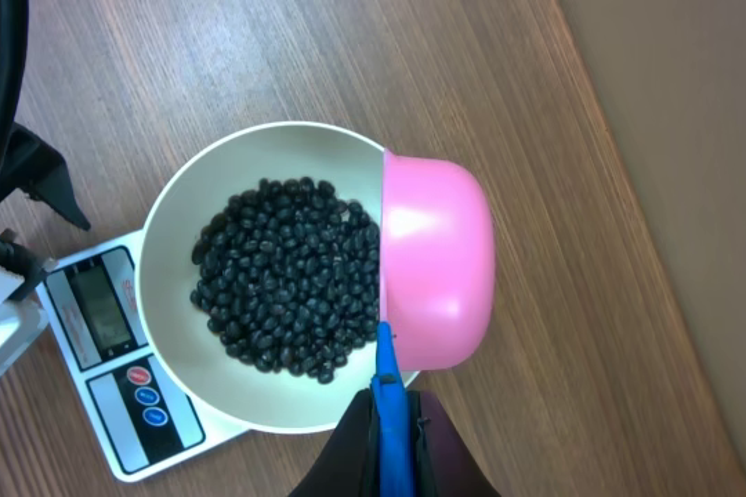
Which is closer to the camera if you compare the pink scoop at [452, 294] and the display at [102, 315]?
pink scoop
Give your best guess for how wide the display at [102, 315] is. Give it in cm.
2.2
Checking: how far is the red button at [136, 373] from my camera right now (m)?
0.289
